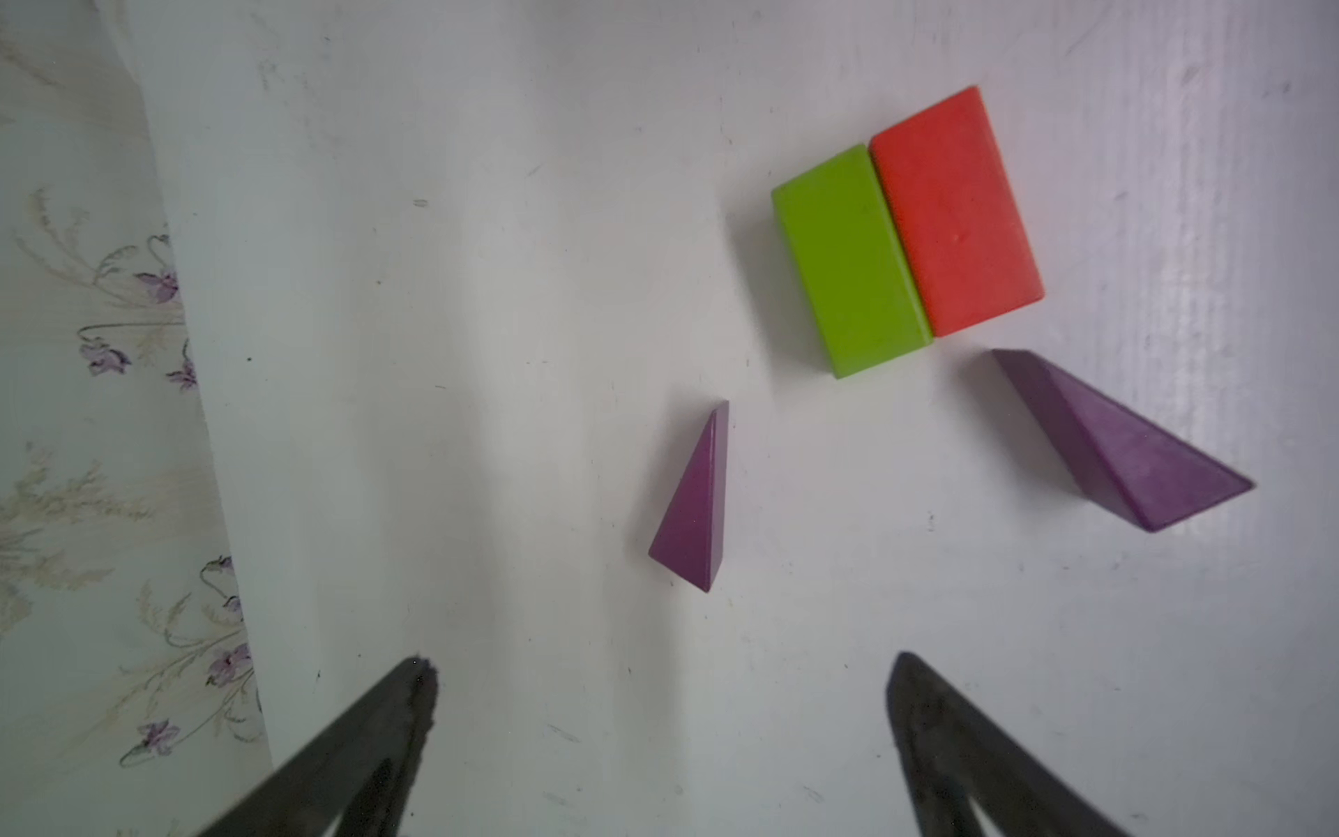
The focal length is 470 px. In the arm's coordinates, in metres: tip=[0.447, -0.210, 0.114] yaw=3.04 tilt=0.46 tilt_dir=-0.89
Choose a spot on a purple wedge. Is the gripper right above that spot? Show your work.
Purple wedge: pixel (694, 514)
Where the gripper would land: (747, 503)
Error right in the image: about -0.015 m
Error up in the image: about 0.005 m (as if seen from straight overhead; perspective puts the point's pixel below the landing spot)
Image right, in the arm's axes = (cos(yaw), sin(yaw)) = (cos(3.04), sin(3.04)) = (-0.995, 0.101)
Image up, in the arm's axes = (-sin(yaw), cos(yaw)) = (-0.101, -0.995)
Move = error right * image right + error up * image up = -0.015 * (-0.995, 0.101) + 0.005 * (-0.101, -0.995) = (0.014, -0.006) m
Target = tip + move = (0.447, -0.210) + (0.014, -0.006) = (0.461, -0.216) m
Distance to move = sqrt(0.014^2 + (-0.006)^2) = 0.015 m
Lined up (within 0.02 m)? 0.015 < 0.02, so yes
